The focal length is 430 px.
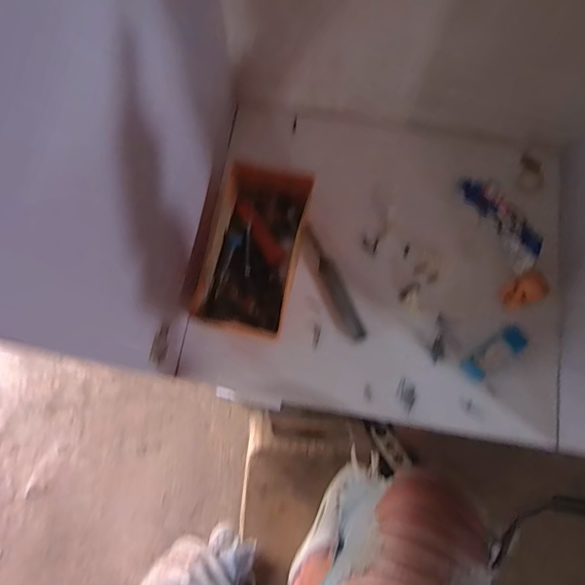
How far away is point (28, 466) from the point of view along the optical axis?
1.375m

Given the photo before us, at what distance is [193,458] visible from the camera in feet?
4.560

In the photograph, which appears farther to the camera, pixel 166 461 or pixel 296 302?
pixel 166 461

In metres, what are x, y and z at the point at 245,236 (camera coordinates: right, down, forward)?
(-0.070, -0.083, 0.634)

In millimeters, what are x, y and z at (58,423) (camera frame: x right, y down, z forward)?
(-788, 443, 1442)

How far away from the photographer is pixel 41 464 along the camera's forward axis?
137.9 centimetres

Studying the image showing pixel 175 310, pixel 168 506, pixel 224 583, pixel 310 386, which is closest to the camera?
pixel 175 310

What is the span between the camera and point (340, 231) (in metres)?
0.667

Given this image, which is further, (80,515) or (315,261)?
(80,515)

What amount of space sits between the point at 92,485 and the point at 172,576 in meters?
0.830

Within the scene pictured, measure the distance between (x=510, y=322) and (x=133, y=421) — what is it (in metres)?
1.227

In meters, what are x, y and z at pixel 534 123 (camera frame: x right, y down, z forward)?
(0.347, -0.244, 0.616)

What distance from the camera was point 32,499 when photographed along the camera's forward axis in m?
1.377

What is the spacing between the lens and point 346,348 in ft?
2.039

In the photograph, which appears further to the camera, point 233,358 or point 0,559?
point 0,559

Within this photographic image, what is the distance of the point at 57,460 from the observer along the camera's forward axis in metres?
1.395

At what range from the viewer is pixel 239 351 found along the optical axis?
24.47 inches

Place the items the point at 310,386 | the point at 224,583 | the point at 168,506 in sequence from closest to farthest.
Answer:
the point at 310,386
the point at 224,583
the point at 168,506

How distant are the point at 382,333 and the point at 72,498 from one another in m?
1.293

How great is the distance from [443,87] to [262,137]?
11.45 inches

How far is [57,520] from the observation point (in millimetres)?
1378

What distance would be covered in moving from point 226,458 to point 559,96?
1.286m

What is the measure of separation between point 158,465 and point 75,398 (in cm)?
36.8
